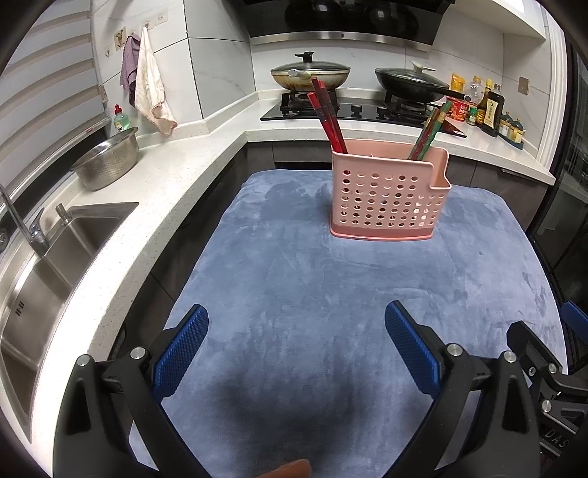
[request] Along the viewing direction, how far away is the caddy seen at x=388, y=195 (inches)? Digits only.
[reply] 11.5
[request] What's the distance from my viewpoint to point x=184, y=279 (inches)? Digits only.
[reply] 16.7
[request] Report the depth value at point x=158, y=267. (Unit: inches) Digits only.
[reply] 13.6
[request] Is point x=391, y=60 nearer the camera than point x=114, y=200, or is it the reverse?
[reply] point x=114, y=200
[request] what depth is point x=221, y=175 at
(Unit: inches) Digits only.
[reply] 21.0
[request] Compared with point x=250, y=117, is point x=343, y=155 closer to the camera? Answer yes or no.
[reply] yes
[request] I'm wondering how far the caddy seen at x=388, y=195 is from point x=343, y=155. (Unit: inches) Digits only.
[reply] 3.4
